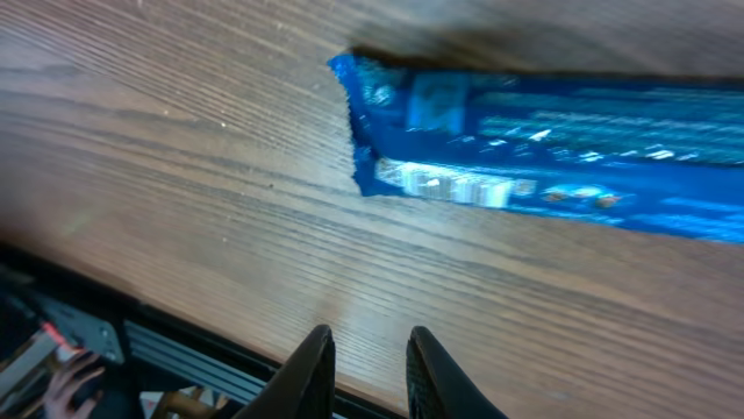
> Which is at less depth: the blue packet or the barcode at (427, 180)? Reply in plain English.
The nearer one is the blue packet.
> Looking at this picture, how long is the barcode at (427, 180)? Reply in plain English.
Looks like 0.05 meters.
